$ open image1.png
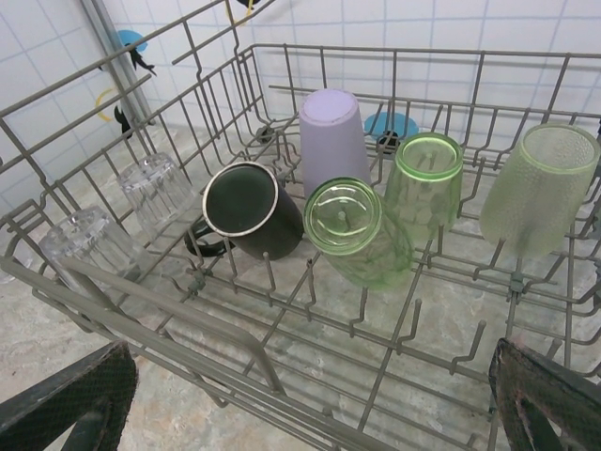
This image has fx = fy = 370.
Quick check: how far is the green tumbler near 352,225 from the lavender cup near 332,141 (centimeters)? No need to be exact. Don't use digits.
thirteen centimetres
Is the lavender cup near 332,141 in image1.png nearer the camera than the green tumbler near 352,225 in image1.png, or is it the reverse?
the green tumbler
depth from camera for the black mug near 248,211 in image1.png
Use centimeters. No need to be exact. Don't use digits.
thirty-five centimetres
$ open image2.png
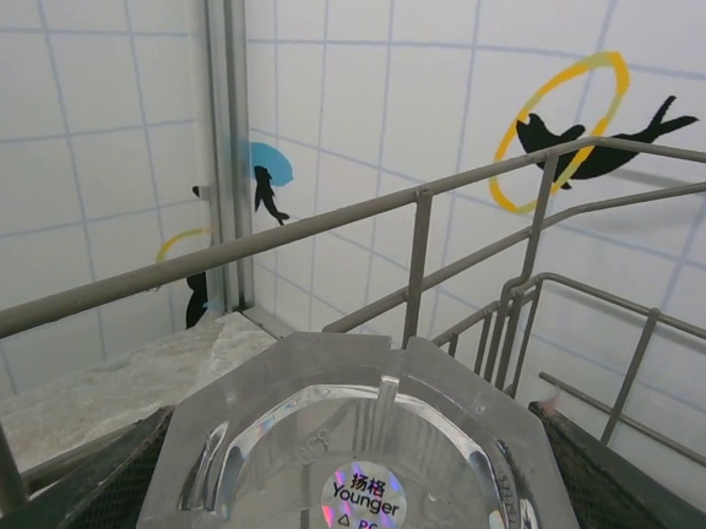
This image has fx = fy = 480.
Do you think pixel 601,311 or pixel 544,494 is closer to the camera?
pixel 544,494
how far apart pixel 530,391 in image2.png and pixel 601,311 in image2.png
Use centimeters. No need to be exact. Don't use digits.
eight centimetres
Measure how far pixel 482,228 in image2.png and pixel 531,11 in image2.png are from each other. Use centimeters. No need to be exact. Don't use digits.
fourteen centimetres
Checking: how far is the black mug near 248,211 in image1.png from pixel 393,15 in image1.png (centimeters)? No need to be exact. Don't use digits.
thirty-five centimetres
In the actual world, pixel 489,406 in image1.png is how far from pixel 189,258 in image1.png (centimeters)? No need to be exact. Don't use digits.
thirty-three centimetres
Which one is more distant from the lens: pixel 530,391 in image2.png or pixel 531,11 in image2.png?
pixel 530,391 in image2.png
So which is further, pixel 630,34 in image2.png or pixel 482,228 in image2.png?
pixel 482,228 in image2.png
